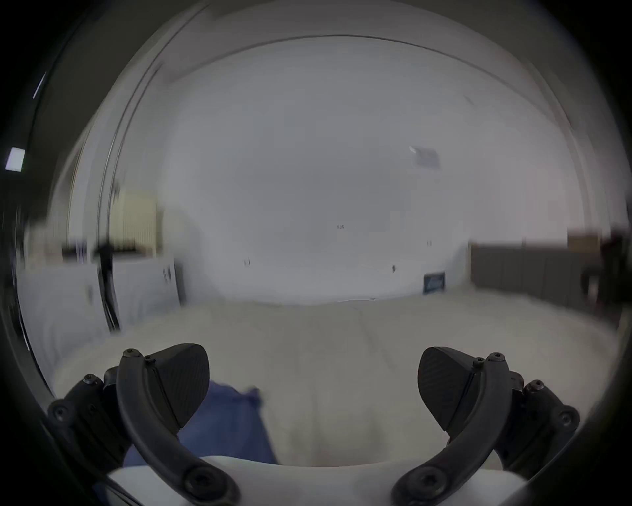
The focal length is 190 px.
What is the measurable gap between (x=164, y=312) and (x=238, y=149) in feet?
4.32

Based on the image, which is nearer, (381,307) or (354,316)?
(354,316)

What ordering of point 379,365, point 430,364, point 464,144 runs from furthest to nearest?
point 464,144 → point 379,365 → point 430,364

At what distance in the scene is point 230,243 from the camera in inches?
49.32

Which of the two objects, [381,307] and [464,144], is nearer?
[381,307]

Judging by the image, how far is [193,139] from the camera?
1.25m

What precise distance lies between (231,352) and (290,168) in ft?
3.72

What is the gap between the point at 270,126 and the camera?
1187 millimetres

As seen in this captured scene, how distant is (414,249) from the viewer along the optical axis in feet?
3.77

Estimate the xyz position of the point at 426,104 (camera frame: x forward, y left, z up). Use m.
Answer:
(1.073, -0.942, 1.274)

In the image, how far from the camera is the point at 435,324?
1.924 feet

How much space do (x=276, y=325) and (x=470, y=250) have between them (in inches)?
52.19

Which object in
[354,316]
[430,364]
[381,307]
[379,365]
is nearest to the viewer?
[430,364]

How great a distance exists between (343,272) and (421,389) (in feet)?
3.70

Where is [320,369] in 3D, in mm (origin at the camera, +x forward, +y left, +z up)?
(439, -10, -309)

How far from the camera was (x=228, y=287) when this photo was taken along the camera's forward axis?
4.149 ft

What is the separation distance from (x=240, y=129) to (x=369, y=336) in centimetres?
162.6

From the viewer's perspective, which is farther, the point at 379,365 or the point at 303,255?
the point at 303,255

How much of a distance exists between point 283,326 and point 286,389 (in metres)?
0.39

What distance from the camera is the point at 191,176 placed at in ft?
4.14

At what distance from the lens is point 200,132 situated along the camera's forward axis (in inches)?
48.64

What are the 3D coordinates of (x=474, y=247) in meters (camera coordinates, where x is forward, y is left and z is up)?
(0.968, -1.067, 0.043)

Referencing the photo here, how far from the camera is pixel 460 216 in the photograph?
1106 mm
